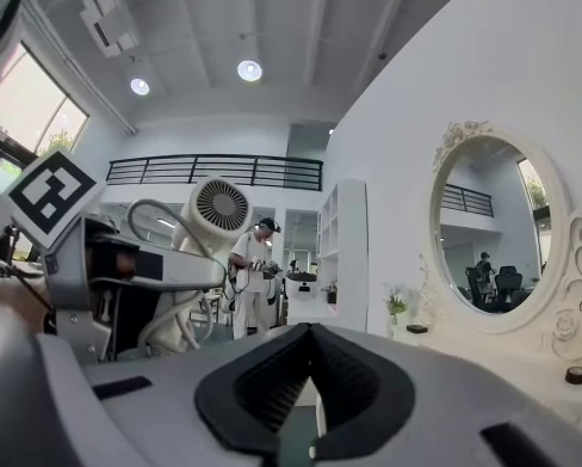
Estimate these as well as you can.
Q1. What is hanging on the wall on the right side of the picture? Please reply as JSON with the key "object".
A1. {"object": "mirror"}

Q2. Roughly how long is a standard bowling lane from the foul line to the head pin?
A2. About 18 metres (60 feet)

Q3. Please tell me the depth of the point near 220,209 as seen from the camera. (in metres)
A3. Roughly 0.175 metres.

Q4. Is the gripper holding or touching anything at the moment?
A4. No, the gripper doesn't appear to be holding anything.

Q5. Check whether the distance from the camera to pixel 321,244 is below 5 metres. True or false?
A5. True.

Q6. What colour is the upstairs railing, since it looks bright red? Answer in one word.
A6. Black

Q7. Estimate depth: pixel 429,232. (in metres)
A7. Roughly 0.618 metres.

